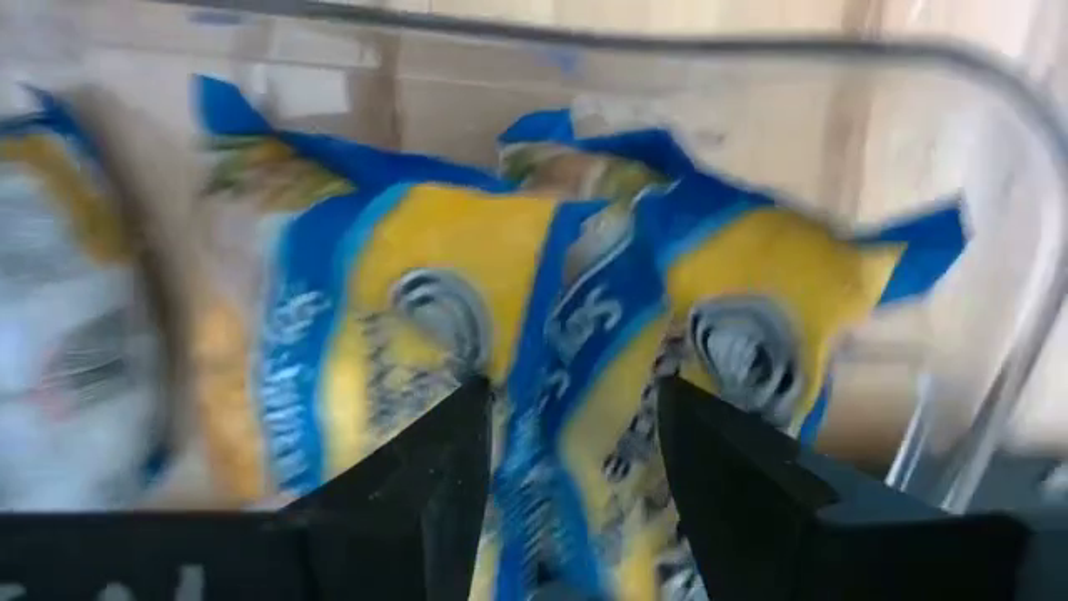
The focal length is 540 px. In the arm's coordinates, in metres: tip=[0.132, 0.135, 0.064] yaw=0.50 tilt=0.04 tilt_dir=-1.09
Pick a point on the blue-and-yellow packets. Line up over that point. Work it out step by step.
Blue-and-yellow packets: pixel (499, 334)
Spot straight below the gripper: (582, 396)
Gap right in the image ≈ -0.017 m
Gap up in the image ≈ 0.013 m
Image right, in the arm's axes = (cos(yaw), sin(yaw)) = (cos(0.50), sin(0.50)) = (0.878, 0.479)
Image up, in the arm's axes = (-sin(yaw), cos(yaw)) = (-0.479, 0.878)
Move = gap right × image right + gap up × image up = -0.017 × (0.878, 0.479) + 0.013 × (-0.479, 0.878) = (-0.021, 0.003) m
Target = tip + move = (0.132, 0.135) + (-0.021, 0.003) = (0.111, 0.138) m
Length of the move = √((-0.021)² + 0.003²) = 0.021 m
Lined up before the move (within 0.02 m)? 0.021 ≥ 0.02, so no
